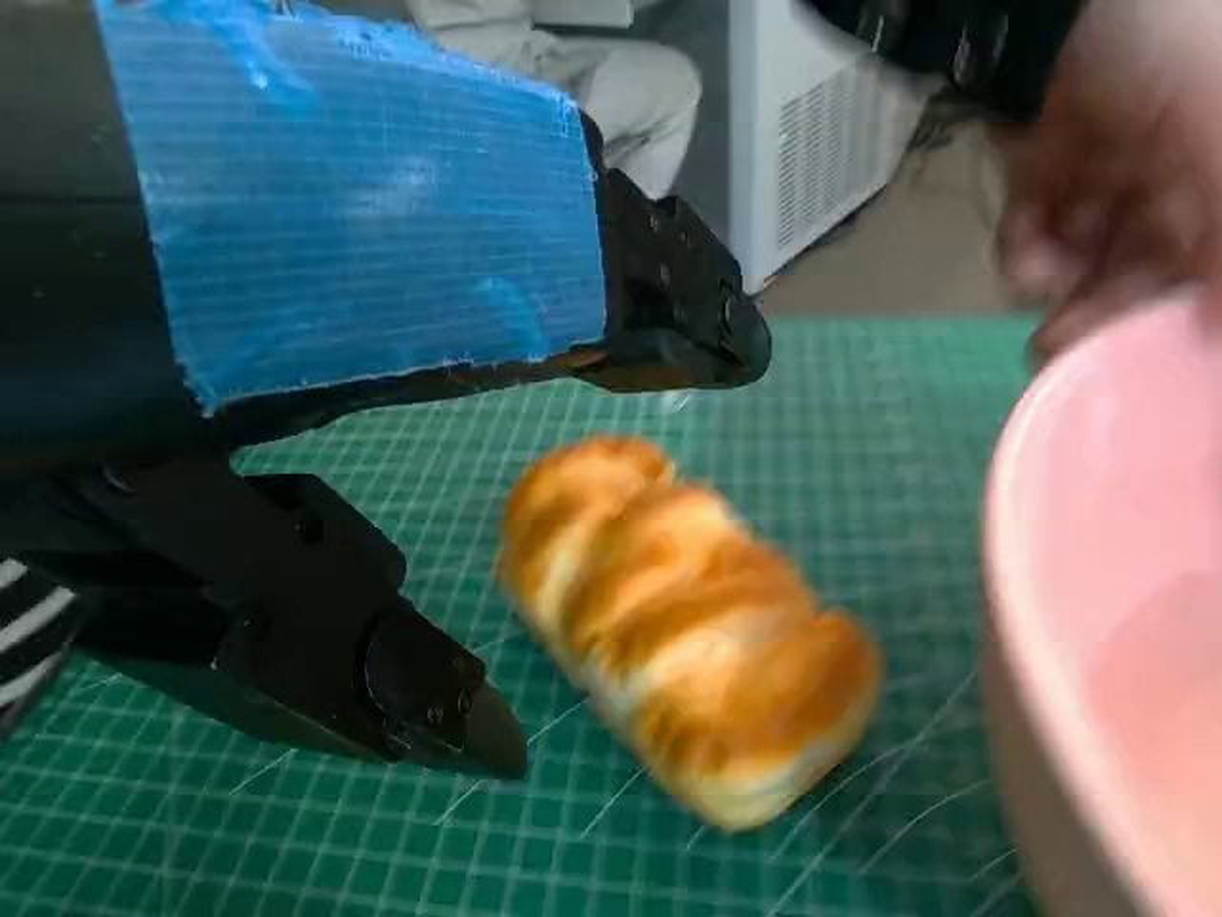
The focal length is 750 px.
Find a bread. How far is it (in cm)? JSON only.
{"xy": [684, 623], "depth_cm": 16.0}
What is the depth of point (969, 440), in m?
0.271
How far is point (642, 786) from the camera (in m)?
0.187
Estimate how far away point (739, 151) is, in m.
1.416
